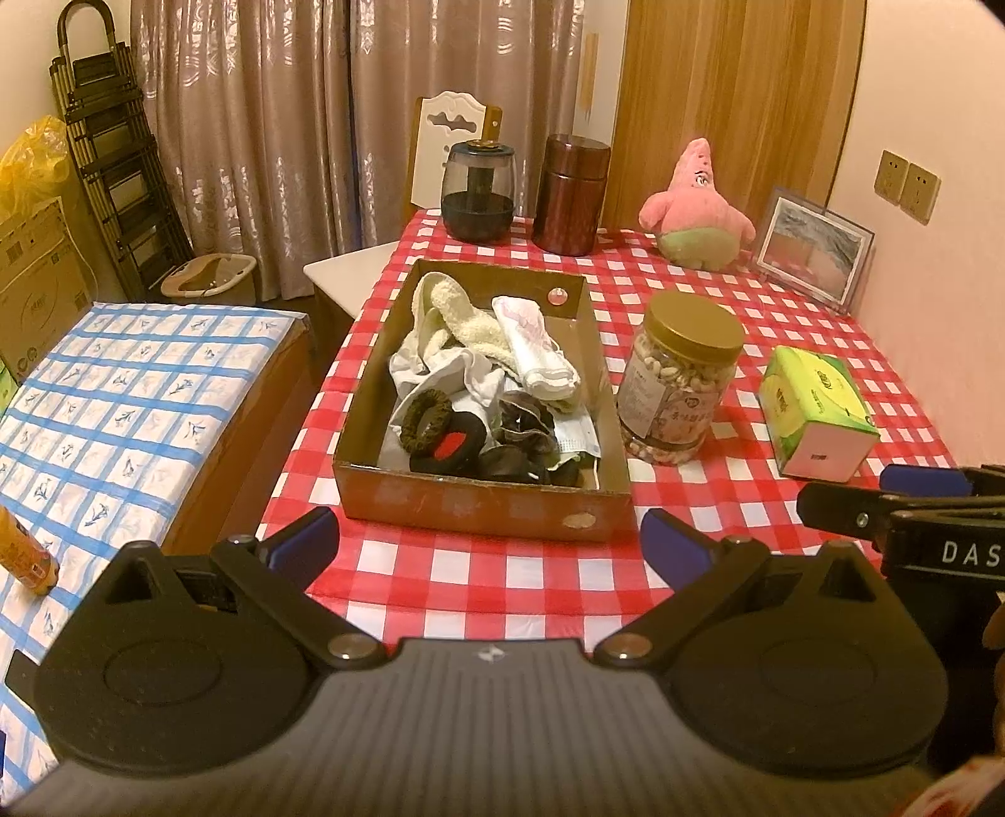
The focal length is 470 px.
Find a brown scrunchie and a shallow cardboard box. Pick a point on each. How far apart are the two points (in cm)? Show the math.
Brown scrunchie: pixel (416, 440), depth ≈ 37.3 cm
Shallow cardboard box: pixel (416, 500), depth ≈ 32.5 cm
Gap in the image plane ≈ 3.9 cm
Depth gap = 37.3 − 32.5 = 4.8 cm
Straight-line distance = √(gap in the image plane² + depth gap²) = √(3.9² + 4.8²) = 6.2 cm
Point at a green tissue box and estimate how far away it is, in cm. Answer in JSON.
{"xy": [821, 429], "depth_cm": 35.8}
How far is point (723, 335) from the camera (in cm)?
35.5
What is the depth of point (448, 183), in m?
0.718
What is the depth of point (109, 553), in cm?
53.7
